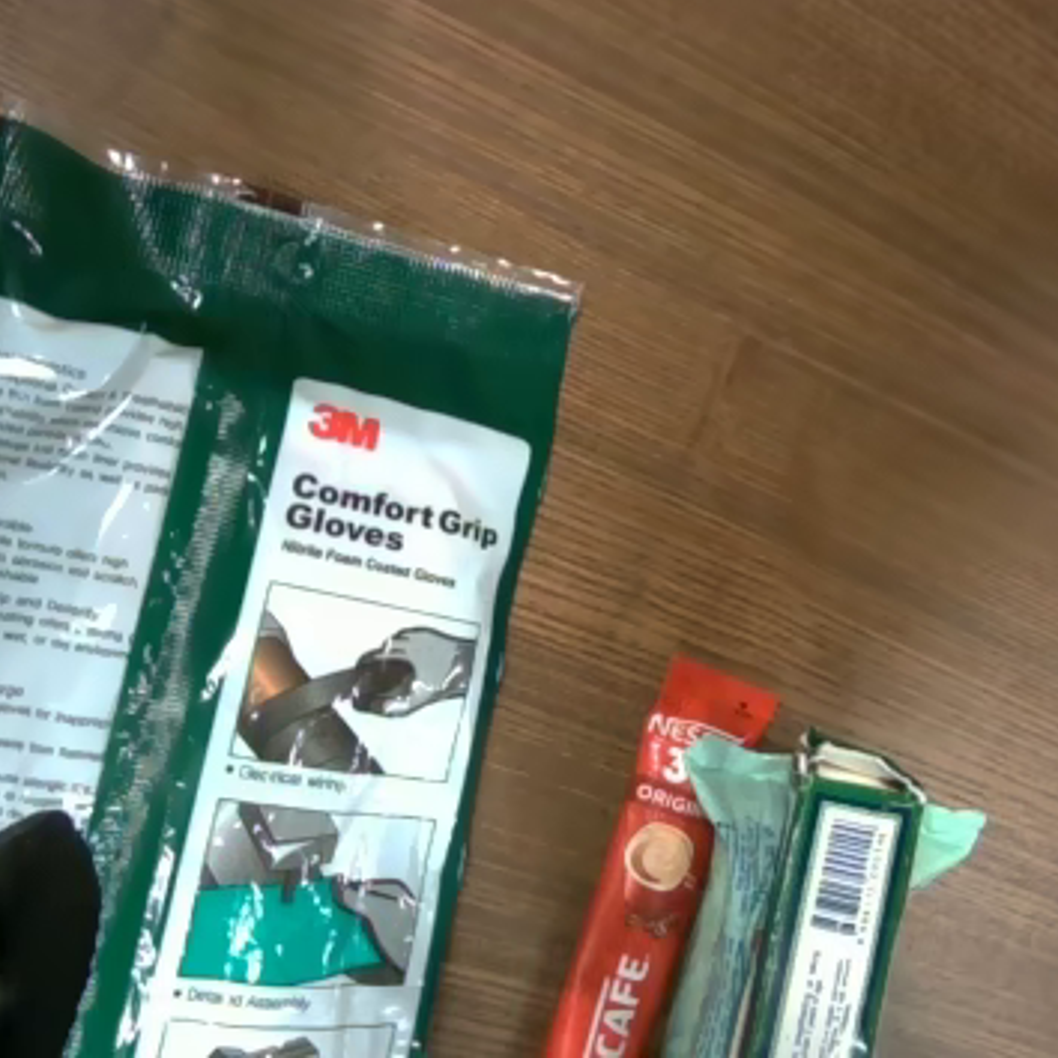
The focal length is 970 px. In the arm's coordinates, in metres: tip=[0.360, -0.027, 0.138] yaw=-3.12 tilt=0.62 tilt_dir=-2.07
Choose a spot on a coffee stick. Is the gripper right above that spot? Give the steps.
Coffee stick: pixel (647, 910)
Spot straight below the gripper: (400, 710)
Gap right in the image: about 0.065 m
Gap up in the image: about -0.053 m
Image right, in the arm's axes = (cos(yaw), sin(yaw)) = (cos(-3.12), sin(-3.12)) = (-1.000, -0.022)
Image up, in the arm's axes = (-sin(yaw), cos(yaw)) = (0.022, -1.000)
Move = gap right * image right + gap up * image up = 0.065 * (-1.000, -0.022) + (-0.053) * (0.022, -1.000) = (-0.066, 0.052) m
Target = tip + move = (0.360, -0.027) + (-0.066, 0.052) = (0.294, 0.025) m
Length of the move = sqrt((-0.066)^2 + 0.052^2) = 0.084 m
Lined up (within 0.02 m)? 0.084 >= 0.02, so no
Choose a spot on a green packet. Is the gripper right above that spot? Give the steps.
Green packet: pixel (823, 898)
Spot straight below the gripper: (400, 710)
Gap right in the image: about 0.080 m
Gap up in the image: about -0.035 m
Image right, in the arm's axes = (cos(yaw), sin(yaw)) = (cos(-3.12), sin(-3.12)) = (-1.000, -0.022)
Image up, in the arm's axes = (-sin(yaw), cos(yaw)) = (0.022, -1.000)
Move = gap right * image right + gap up * image up = 0.080 * (-1.000, -0.022) + (-0.035) * (0.022, -1.000) = (-0.081, 0.033) m
Target = tip + move = (0.360, -0.027) + (-0.081, 0.033) = (0.279, 0.006) m
Length of the move = sqrt((-0.081)^2 + 0.033^2) = 0.087 m
Lined up (within 0.02 m)? 0.087 >= 0.02, so no
